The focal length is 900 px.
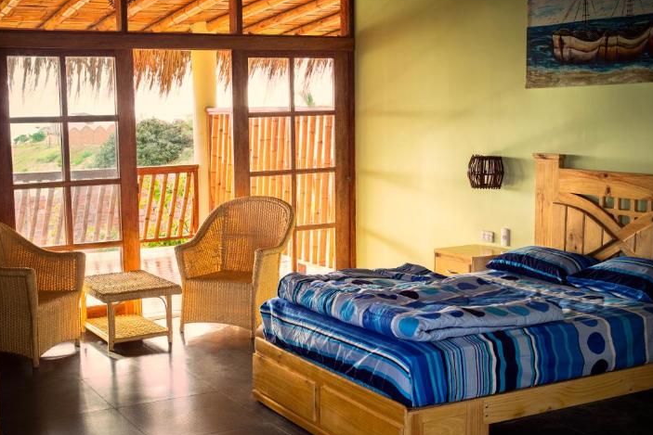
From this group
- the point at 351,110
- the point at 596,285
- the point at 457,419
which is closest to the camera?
the point at 457,419

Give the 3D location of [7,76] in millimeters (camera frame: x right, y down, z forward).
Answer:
(-2087, -926, 5833)

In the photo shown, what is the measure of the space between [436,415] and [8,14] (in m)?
3.94

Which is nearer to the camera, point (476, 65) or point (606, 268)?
point (606, 268)

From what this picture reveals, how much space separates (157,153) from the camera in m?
10.9

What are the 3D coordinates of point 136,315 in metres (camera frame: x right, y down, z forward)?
(-1.37, 0.71, 6.44)

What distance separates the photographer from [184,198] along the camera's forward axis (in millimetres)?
8862

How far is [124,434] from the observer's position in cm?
419

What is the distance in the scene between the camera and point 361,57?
7072 millimetres

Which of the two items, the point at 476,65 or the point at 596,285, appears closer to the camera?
the point at 596,285

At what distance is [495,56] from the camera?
587 centimetres

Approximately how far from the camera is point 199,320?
6.00m

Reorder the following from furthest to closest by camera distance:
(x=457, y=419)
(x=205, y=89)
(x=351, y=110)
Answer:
(x=205, y=89) > (x=351, y=110) > (x=457, y=419)

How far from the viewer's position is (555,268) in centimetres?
493

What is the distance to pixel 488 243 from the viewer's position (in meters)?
5.99

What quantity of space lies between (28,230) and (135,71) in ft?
6.96

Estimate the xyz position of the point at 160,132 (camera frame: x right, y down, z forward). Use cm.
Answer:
(-202, -104, 1092)

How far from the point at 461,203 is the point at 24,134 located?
117 inches

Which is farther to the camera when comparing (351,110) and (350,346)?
(351,110)

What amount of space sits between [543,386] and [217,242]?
3.04 metres

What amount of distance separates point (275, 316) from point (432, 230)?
7.33 feet

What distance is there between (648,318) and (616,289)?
351 mm

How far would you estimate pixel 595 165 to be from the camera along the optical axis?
5.25 m
